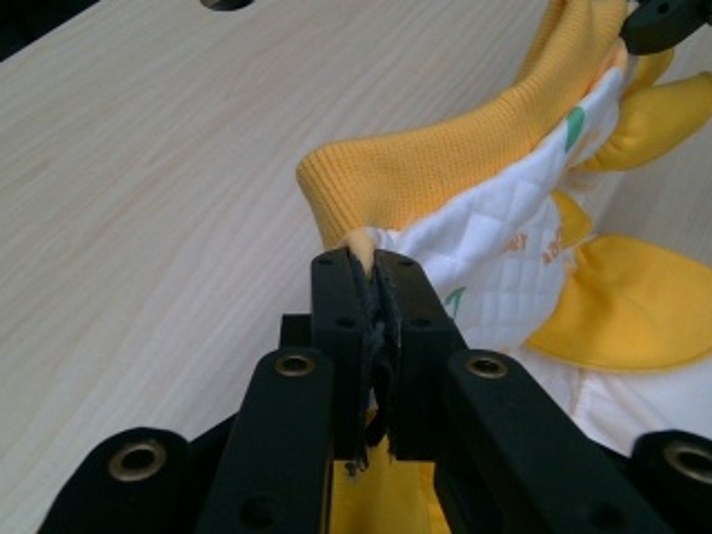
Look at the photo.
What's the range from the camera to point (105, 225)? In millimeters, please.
266 mm

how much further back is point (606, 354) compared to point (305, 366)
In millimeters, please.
162 mm

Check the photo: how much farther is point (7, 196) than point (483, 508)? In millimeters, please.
207 mm

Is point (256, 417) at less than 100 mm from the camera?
Yes

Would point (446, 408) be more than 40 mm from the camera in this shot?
Yes

